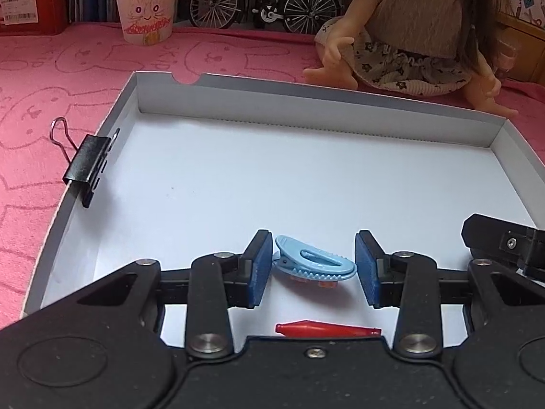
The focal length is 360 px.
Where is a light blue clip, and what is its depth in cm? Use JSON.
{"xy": [313, 262], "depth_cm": 14.9}
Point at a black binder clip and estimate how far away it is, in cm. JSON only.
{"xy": [89, 163], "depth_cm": 14.9}
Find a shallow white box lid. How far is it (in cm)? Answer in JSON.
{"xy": [318, 182], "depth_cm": 22.3}
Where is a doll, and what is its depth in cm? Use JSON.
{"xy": [419, 0], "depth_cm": 30.5}
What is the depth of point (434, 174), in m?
0.25
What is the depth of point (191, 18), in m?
0.37
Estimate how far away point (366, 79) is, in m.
0.33
